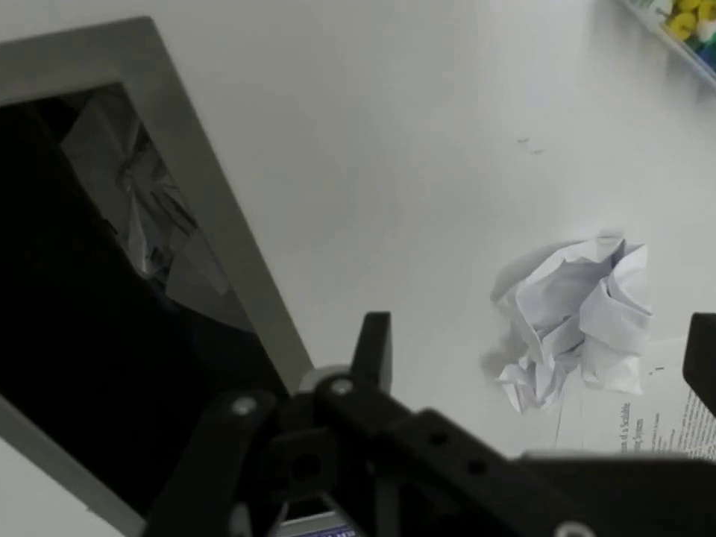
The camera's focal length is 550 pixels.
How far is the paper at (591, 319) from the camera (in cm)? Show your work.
Actual size ≈ 6.9 cm
Edges: (512, 325), (651, 315)
Size in the image = √((651 - 512)² + (325 - 315)²) = 139 px
Distance from the camera = focal length × actual size / size in the image = 550 × 6.9 / 139 = 27.3 cm
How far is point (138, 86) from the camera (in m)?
0.178
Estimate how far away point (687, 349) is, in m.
0.160
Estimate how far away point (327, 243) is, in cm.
23.0
